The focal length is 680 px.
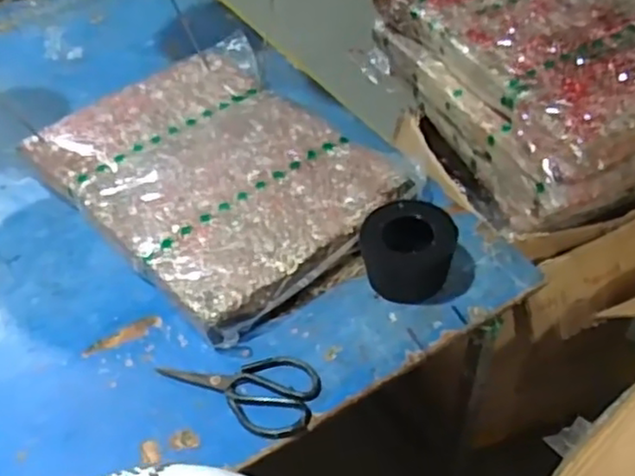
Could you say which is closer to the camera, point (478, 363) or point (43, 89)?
point (478, 363)

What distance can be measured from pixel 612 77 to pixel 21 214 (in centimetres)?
88.9

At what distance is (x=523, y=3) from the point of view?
3.693 feet

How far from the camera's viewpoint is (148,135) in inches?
42.25

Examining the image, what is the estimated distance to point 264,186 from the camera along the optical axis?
3.135 feet

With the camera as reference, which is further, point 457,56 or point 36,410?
point 457,56

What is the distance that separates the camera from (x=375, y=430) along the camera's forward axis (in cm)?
140.0

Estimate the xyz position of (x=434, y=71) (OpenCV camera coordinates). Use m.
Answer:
(0.193, -0.267, 1.122)

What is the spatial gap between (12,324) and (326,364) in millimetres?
412

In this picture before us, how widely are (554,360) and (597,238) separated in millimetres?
430

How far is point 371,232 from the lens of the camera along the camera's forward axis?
2.735 ft

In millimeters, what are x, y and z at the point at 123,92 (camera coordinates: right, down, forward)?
(-313, -232, 1158)

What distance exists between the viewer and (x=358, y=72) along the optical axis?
1.344 metres

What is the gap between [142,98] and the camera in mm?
1139

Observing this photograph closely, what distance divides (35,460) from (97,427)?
0.227 ft

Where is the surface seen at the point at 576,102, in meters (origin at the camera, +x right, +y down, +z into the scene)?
(0.348, -0.180, 0.910)

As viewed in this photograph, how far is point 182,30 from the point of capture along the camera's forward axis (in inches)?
53.24

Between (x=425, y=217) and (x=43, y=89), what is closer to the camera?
(x=425, y=217)

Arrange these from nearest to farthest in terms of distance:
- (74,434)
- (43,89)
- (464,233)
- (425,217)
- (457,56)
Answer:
(74,434) < (425,217) < (464,233) < (457,56) < (43,89)

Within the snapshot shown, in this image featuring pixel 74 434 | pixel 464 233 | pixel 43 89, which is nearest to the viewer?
pixel 74 434

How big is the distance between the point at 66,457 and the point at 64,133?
0.555m

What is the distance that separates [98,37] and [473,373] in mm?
1012

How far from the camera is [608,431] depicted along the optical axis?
783mm
